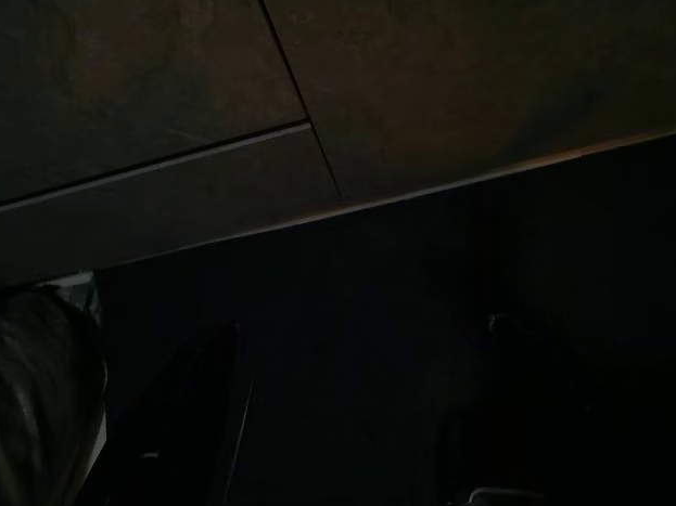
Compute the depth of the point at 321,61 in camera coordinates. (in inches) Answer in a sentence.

The z-distance from the camera to the point at 321,61 is 12.3 in.

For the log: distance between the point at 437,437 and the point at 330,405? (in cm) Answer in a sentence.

In the real scene, the point at 437,437 and the point at 330,405 are separated by 17.2 cm, point to point.

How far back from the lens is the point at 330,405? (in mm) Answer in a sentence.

Along the camera's viewing axis, the point at 330,405 is 703 mm out.

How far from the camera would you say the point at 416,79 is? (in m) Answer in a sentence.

From the lens, the point at 416,79 is about 0.356 m away.

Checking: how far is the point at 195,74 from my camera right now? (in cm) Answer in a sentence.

The z-distance from the camera to the point at 195,74 is 30.3 cm.

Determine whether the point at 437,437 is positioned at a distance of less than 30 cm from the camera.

No

